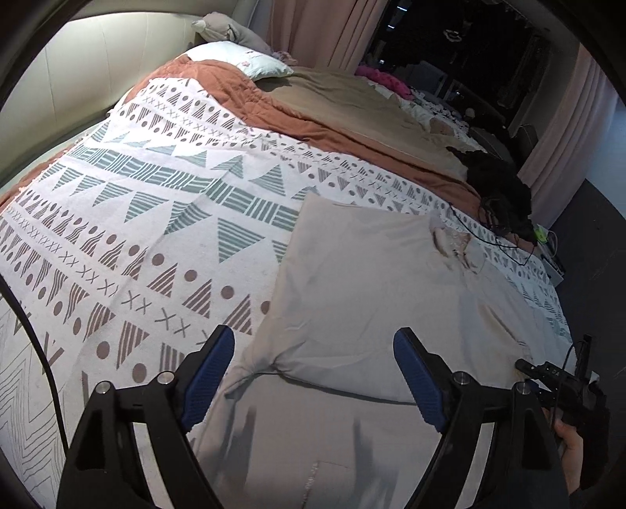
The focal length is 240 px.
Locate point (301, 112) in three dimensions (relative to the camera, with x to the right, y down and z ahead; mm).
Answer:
(-30, -467, 630)

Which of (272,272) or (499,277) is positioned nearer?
(272,272)

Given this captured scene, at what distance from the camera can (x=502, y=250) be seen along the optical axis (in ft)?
1.89

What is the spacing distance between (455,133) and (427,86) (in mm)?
976

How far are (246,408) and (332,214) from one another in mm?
298

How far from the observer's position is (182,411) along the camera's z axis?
0.193ft

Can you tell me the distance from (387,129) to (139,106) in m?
0.84

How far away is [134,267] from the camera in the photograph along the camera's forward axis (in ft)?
0.70

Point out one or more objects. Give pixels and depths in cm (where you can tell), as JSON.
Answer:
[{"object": "patterned blanket", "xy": [129, 219], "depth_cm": 25.4}, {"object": "rust quilt", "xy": [313, 125], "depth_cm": 61.6}, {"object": "pillow", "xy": [239, 59]}]

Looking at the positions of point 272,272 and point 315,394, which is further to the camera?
point 272,272

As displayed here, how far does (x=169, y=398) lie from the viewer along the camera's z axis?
0.201 ft

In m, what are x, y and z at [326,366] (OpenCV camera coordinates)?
(0.014, 0.091, 0.208)

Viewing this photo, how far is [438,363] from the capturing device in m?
0.08

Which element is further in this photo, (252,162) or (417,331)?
(252,162)

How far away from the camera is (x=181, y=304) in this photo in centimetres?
21.2

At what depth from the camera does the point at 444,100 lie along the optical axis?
1631 millimetres

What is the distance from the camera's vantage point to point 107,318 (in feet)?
0.54

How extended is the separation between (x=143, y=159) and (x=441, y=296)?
0.57 meters
